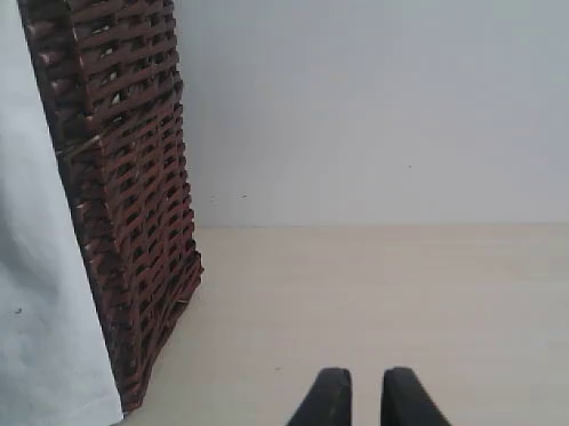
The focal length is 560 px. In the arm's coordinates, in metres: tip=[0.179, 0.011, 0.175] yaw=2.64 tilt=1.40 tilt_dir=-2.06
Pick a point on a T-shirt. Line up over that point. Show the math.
T-shirt: pixel (34, 321)
Spot straight below the gripper: below the image
Gap right in the image: about -0.177 m
Gap up in the image: about 0.159 m
Image right, in the arm's axes = (cos(yaw), sin(yaw)) = (cos(2.64), sin(2.64)) = (-0.877, 0.481)
Image up, in the arm's axes = (-sin(yaw), cos(yaw)) = (-0.481, -0.877)
Move = gap right * image right + gap up * image up = -0.177 * (-0.877, 0.481) + 0.159 * (-0.481, -0.877) = (0.079, -0.225) m
Goal = tip + move = (0.179, 0.011) + (0.079, -0.225) = (0.258, -0.214) m
Length of the move = sqrt(0.079^2 + (-0.225)^2) = 0.238 m
Lined up to begin with (within 0.02 m)? 0.238 >= 0.02, so no
